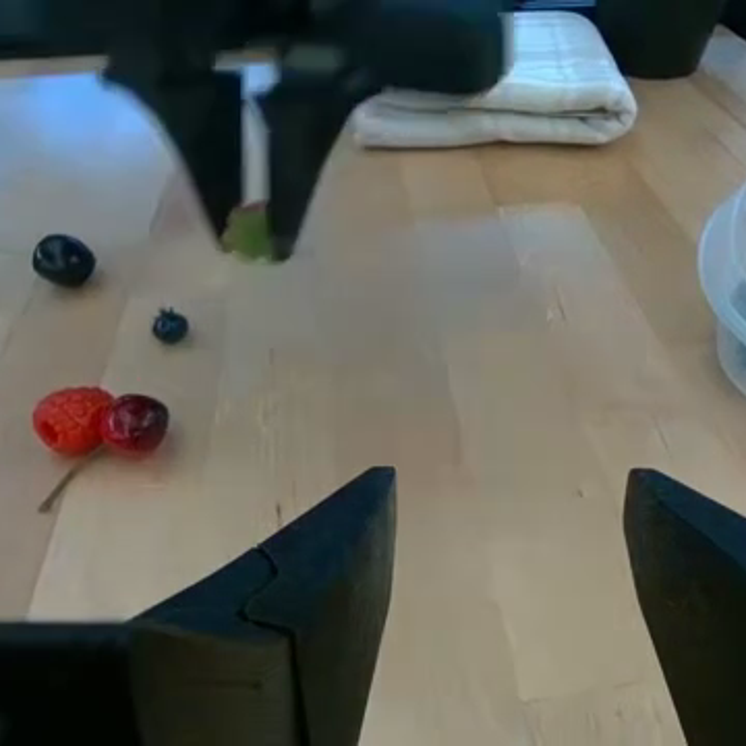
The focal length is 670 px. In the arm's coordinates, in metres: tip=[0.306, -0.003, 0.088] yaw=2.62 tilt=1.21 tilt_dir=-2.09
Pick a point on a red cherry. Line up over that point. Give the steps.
Red cherry: pixel (137, 417)
Spot straight below the gripper: (497, 738)
Error right in the picture ≈ -0.122 m
Error up in the picture ≈ 0.097 m
Picture right, in the arm's axes = (cos(yaw), sin(yaw)) = (cos(2.62), sin(2.62)) = (-0.867, 0.498)
Picture up, in the arm's axes = (-sin(yaw), cos(yaw)) = (-0.498, -0.867)
Move = error right × picture right + error up × picture up = -0.122 × (-0.867, 0.498) + 0.097 × (-0.498, -0.867) = (0.057, -0.145) m
New position = tip + move = (0.306, -0.003) + (0.057, -0.145) = (0.363, -0.148) m
Distance to move = √(0.057² + (-0.145)²) = 0.156 m
Lined up before moving (within 0.02 m)? 0.156 ≥ 0.02, so no
